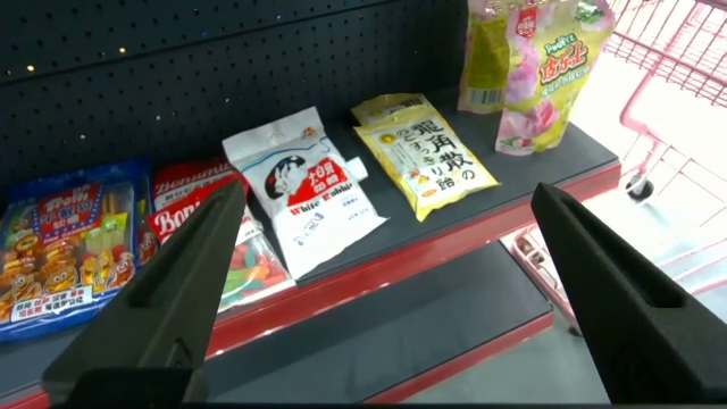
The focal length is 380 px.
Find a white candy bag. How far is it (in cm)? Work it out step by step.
Location: (284, 153)
Opposite edges: (264, 207), (342, 159)
Apparent size = √((342 − 264)² + (207 − 159)²) = 92 px
Real size ≈ 12.1 cm
Distance from the camera = focal length × real size ÷ apparent size = 380 × 12.1 ÷ 92 = 50.0 cm
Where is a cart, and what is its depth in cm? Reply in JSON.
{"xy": [667, 40], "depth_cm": 49.2}
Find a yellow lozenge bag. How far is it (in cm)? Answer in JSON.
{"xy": [427, 160], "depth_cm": 52.1}
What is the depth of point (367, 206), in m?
0.476
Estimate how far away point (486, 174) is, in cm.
52.4
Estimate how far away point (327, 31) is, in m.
0.534
